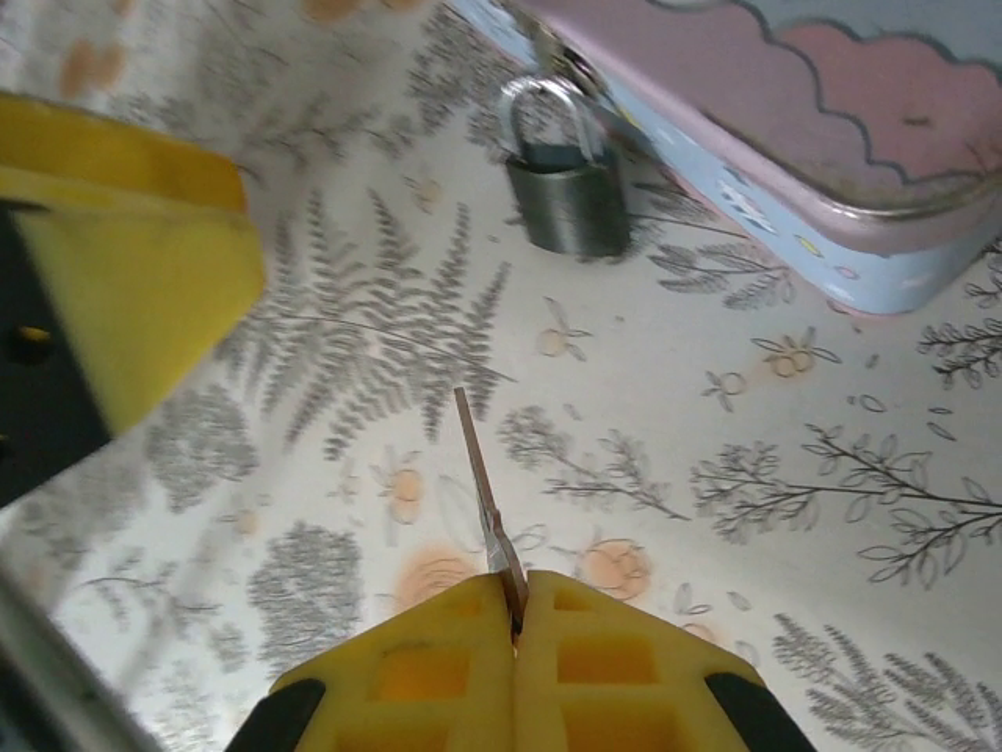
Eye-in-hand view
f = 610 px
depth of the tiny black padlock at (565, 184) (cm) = 15
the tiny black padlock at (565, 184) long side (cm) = 5
